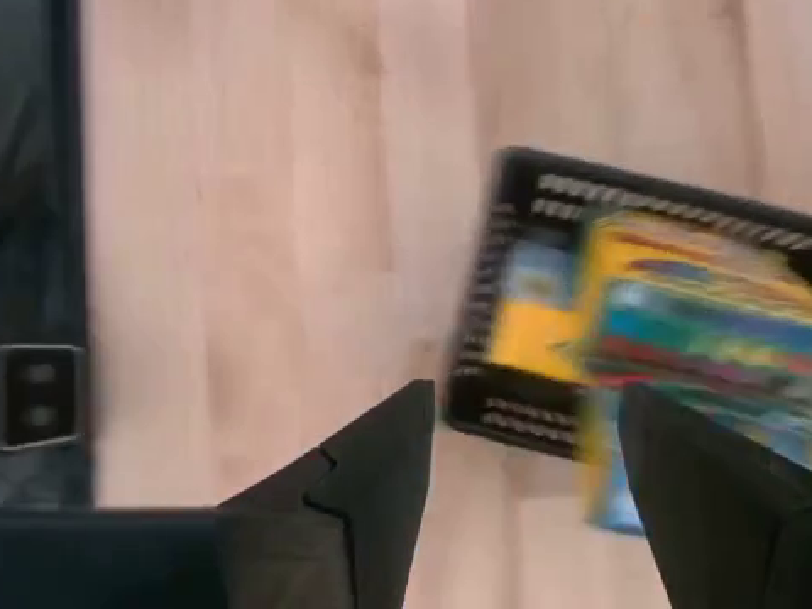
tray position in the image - 516,398
